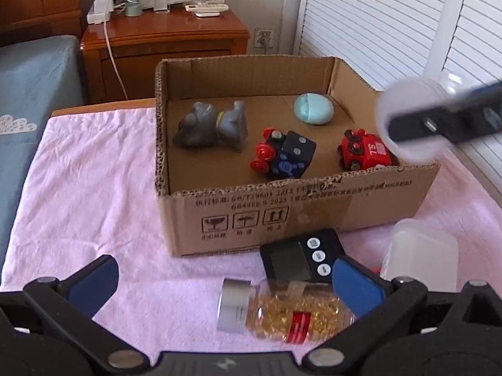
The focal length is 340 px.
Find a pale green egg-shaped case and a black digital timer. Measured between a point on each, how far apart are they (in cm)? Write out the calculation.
Pale green egg-shaped case: pixel (314, 109), depth ≈ 40.4 cm
Black digital timer: pixel (298, 255), depth ≈ 27.4 cm
Difference in the image plane ≈ 15.7 cm
Depth difference = 40.4 − 27.4 = 13.0 cm
Total distance = √(difference in the image plane² + depth difference²) = √(15.7² + 13.0²) = 20.4 cm
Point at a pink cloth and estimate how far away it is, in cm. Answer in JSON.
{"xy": [84, 191], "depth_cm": 33.3}
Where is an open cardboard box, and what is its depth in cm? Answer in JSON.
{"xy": [275, 205], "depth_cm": 25.5}
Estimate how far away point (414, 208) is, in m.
0.302
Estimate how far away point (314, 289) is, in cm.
22.2
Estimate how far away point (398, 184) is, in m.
0.269
